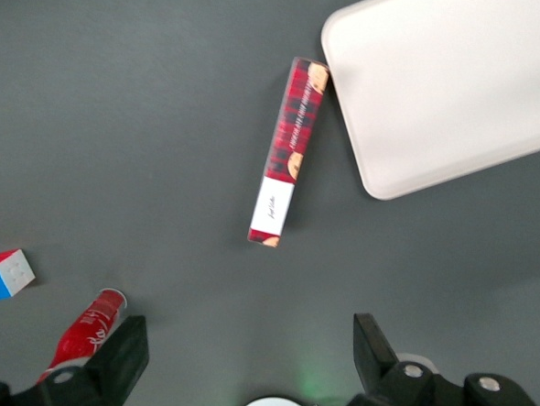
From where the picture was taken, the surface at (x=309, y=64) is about 16 inches away.
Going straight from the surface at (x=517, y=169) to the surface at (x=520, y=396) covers 21 inches.
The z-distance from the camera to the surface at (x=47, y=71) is 19 inches.
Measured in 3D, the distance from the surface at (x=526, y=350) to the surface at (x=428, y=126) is 18 inches.
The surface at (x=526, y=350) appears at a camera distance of 24 inches.
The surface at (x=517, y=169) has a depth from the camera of 20 inches.
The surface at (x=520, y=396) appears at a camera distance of 4 inches.
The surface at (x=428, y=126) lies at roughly 20 inches from the camera.
